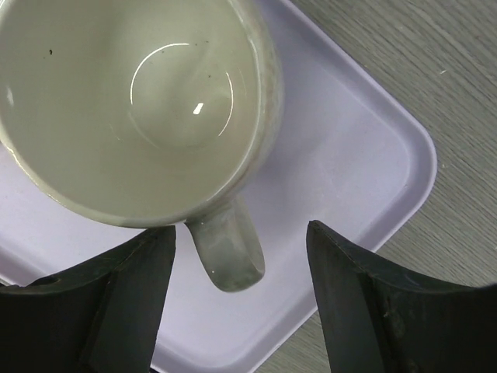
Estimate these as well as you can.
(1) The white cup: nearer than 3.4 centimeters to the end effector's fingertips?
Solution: No
